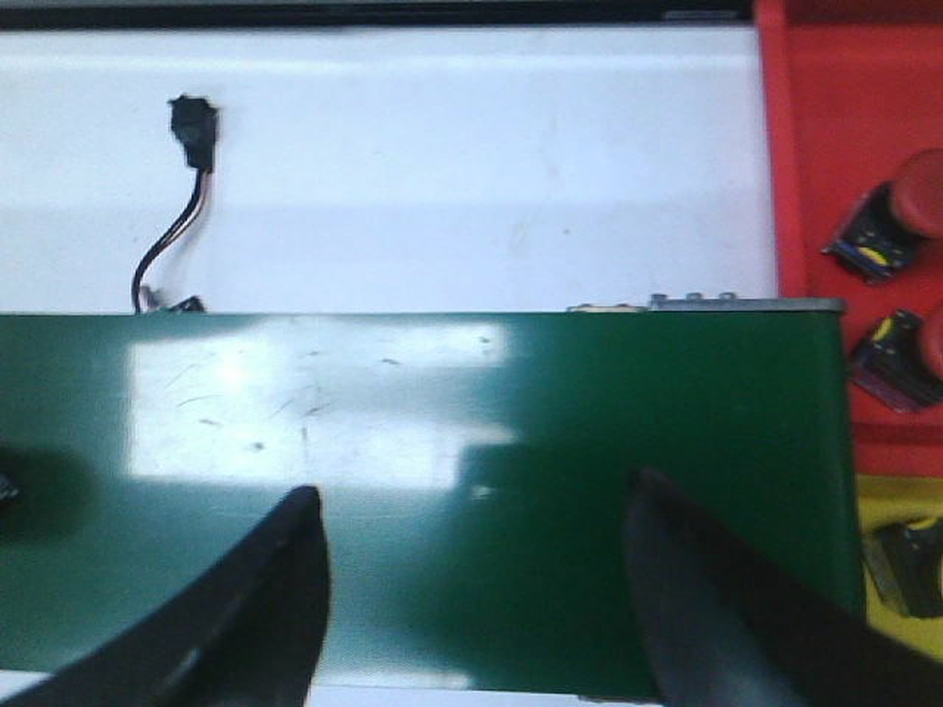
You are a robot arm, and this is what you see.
Question: Does the robot need to move its hand up or down, as its camera sees things, to point at the red tray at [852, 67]?
Answer: From the wrist cam's viewpoint, getting the tool on the red tray means going up.

Question: What's the planar correction from the current tool axis to the red button at [918, 183]? Round it.
Answer: Centering the claw on the red button at [918, 183] means moving it 18 cm to the right and 3 cm up.

Question: The red tray, left or right of the fingertips, and how much? Round it.
Answer: Compared with the fingertips, the red tray sits off to the side by 20 cm to the right.

